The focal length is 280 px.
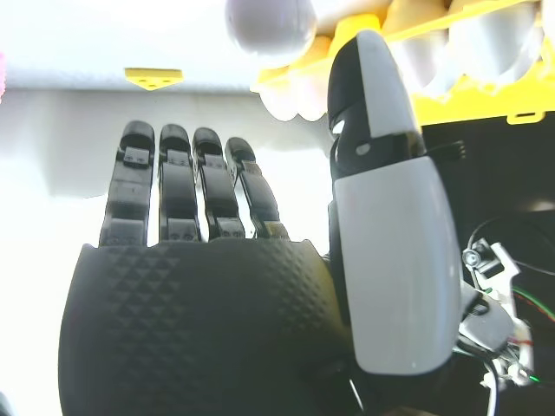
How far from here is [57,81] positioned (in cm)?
26.9

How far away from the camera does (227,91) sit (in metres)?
0.41

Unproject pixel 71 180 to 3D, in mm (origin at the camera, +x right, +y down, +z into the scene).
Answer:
(-251, -42, 321)

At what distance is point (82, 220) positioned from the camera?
333mm

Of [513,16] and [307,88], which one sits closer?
[513,16]

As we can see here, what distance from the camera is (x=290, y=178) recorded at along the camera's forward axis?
50.0cm

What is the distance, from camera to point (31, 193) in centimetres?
29.8

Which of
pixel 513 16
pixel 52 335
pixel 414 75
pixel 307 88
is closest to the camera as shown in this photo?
pixel 513 16

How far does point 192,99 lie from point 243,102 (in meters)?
0.08

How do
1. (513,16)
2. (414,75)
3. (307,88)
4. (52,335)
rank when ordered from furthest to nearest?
(52,335) > (307,88) > (414,75) > (513,16)

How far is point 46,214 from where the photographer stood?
30.9 cm

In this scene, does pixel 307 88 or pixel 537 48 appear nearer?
pixel 537 48

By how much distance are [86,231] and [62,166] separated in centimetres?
8.2

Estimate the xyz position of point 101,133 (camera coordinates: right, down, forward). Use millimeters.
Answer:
(-223, -103, 335)

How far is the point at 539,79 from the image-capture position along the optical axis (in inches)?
9.08

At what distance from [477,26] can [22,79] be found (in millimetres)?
374

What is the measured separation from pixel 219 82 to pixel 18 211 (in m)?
0.28

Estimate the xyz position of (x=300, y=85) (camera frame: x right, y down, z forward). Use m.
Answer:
(0.018, -0.115, 0.240)

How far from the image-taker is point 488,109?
0.27 m

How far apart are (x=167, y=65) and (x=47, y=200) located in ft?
0.69

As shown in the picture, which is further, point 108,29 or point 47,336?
point 47,336

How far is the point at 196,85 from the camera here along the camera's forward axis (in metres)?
0.36

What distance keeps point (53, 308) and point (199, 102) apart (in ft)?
1.09
